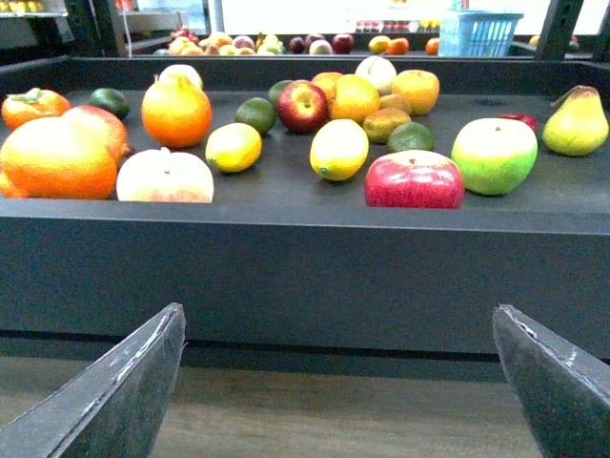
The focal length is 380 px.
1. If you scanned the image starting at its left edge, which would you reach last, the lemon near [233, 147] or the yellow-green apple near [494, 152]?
the yellow-green apple
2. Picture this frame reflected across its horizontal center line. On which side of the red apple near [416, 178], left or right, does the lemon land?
left
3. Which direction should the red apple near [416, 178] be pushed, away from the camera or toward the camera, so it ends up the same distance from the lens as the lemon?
away from the camera
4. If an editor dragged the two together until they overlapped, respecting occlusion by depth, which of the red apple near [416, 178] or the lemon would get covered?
the lemon
